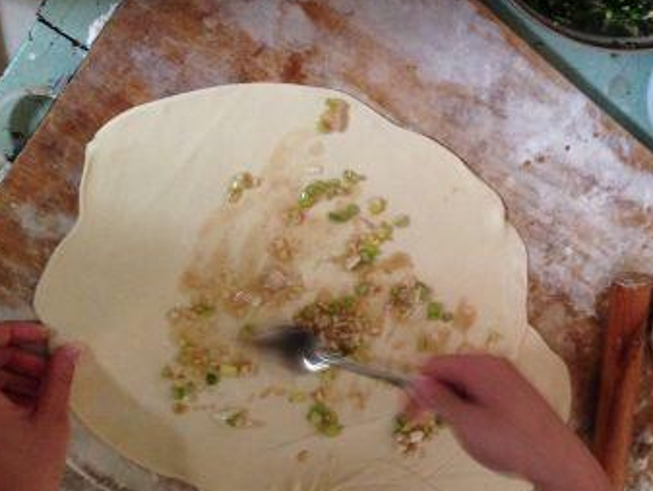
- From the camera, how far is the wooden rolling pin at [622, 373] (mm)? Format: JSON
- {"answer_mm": 814}
